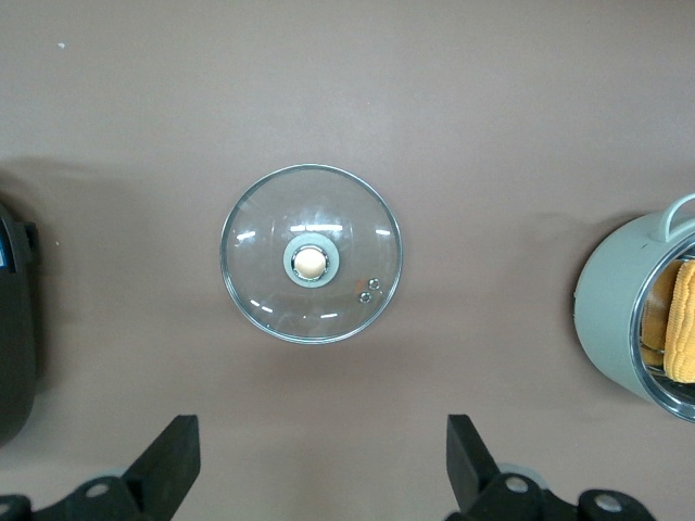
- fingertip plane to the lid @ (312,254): 35.6cm
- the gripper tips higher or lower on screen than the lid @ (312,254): Lower
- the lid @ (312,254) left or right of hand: Left
